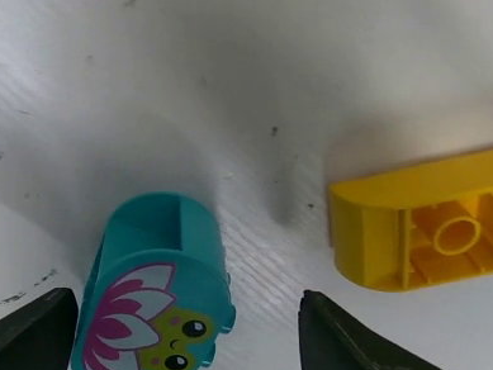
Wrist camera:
Query: Is the pale teal oval lego at (159,229) less than 0.01 metres from the gripper's fingertips?
Result: no
Query: State the distance between the gripper fingertips and the yellow plastic brick at (459,217). In meters, please.
Result: 0.083
